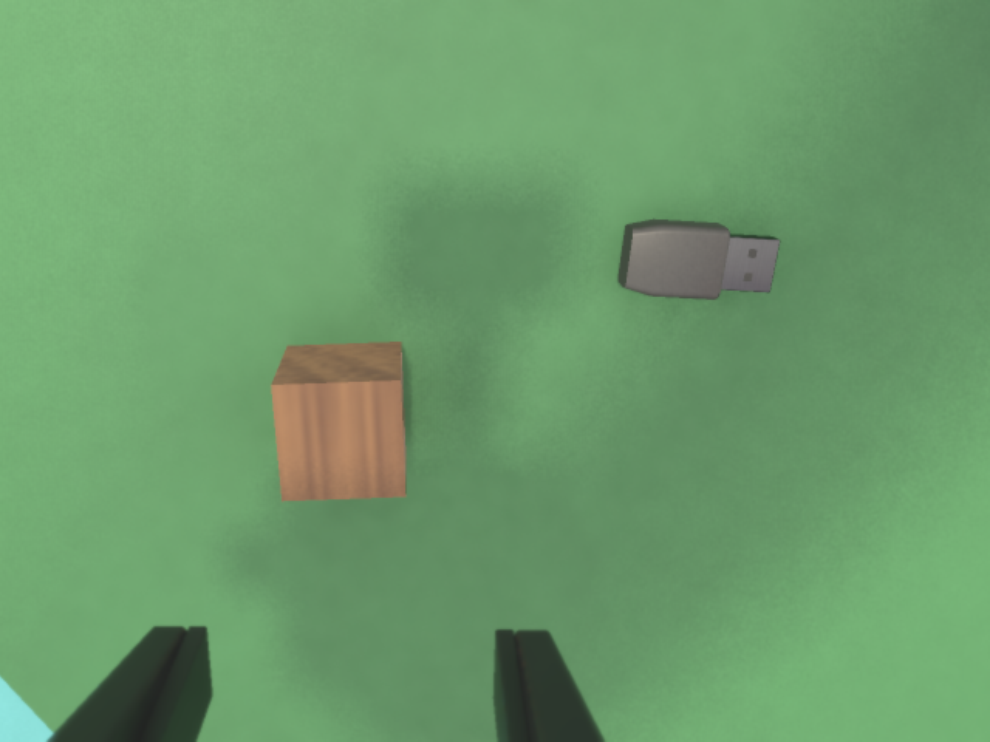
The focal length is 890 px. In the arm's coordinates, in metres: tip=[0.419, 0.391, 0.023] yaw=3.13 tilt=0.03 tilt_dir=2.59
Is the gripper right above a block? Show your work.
Block: pixel (341, 421)
Where the gripper would land: (371, 437)
Error right in the picture ≈ -0.007 m
Error up in the picture ≈ 0.004 m
Picture right, in the arm's axes = (cos(yaw), sin(yaw)) = (cos(3.13), sin(3.13)) = (-1.000, 0.012)
Picture up, in the arm's axes = (-sin(yaw), cos(yaw)) = (-0.012, -1.000)
Move = error right × picture right + error up × picture up = -0.007 × (-1.000, 0.012) + 0.004 × (-0.012, -1.000) = (0.007, -0.004) m
Target = tip + move = (0.419, 0.391) + (0.007, -0.004) = (0.426, 0.387) m
Length of the move = √(0.007² + (-0.004)²) = 0.008 m
Lined up (within 0.02 m)? 0.008 < 0.02, so yes
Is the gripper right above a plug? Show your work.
Plug: pixel (695, 260)
Where the gripper would land: (371, 437)
Error right in the picture ≈ 0.070 m
Error up in the picture ≈ 0.034 m
Picture right, in the arm's axes = (cos(yaw), sin(yaw)) = (cos(3.13), sin(3.13)) = (-1.000, 0.012)
Picture up, in the arm's axes = (-sin(yaw), cos(yaw)) = (-0.012, -1.000)
Move = error right × picture right + error up × picture up = 0.070 × (-1.000, 0.012) + 0.034 × (-0.012, -1.000) = (-0.070, -0.033) m
Target = tip + move = (0.419, 0.391) + (-0.070, -0.033) = (0.349, 0.358) m
Length of the move = √((-0.070)² + (-0.033)²) = 0.077 m
Lined up (within 0.02 m)? 0.077 ≥ 0.02, so no
